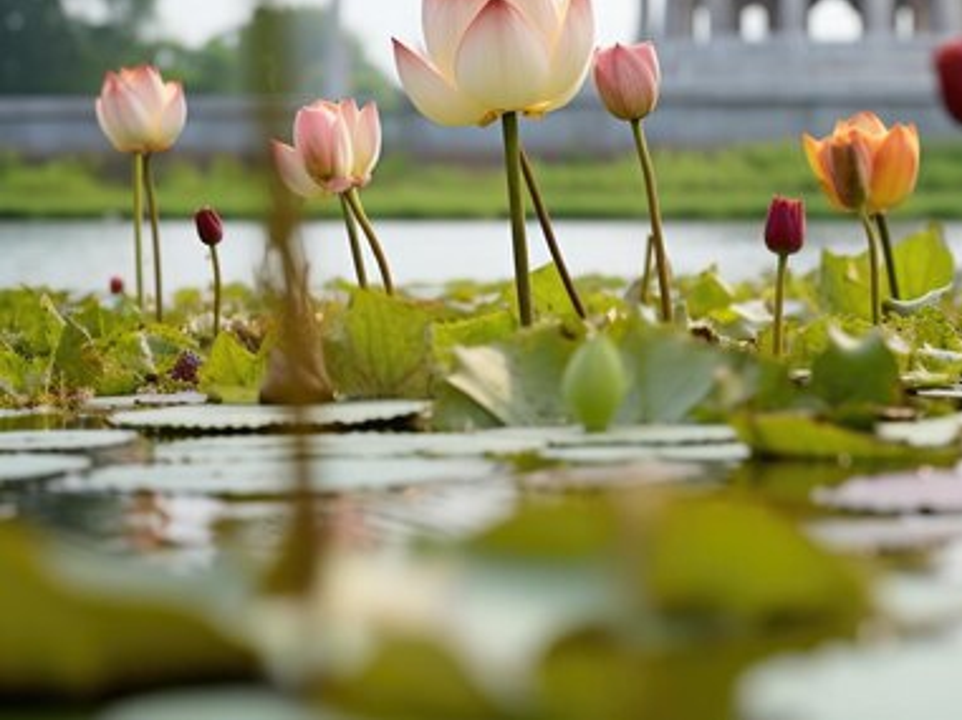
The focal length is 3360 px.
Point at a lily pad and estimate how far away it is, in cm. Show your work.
Pixel: (281, 478)
Edges: (64, 488), (498, 468)
Size in the image = sqrt((498 - 64)^2 + (488 - 468)^2) = 434 px
Physical size: about 24.8 cm
Depth = focal length * physical size / size in the image = 3360 * 24.8 / 434 = 192.0 cm
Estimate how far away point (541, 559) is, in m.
1.425
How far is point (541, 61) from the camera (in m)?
2.385
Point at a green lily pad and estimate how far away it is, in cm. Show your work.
Pixel: (266, 418)
Edges: (109, 420), (427, 410)
Size in the image = sqrt((427 - 109)^2 + (420 - 410)^2) = 318 px
Physical size: about 21.0 cm
Depth = focal length * physical size / size in the image = 3360 * 21.0 / 318 = 221.9 cm
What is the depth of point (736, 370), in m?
2.117
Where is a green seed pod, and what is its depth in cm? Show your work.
Pixel: (594, 382)
Edges: (589, 430), (599, 337)
Size in the image = sqrt((599 - 589)^2 + (430 - 337)^2) = 94 px
Physical size: about 5.8 cm
Depth = focal length * physical size / size in the image = 3360 * 5.8 / 94 = 207.3 cm
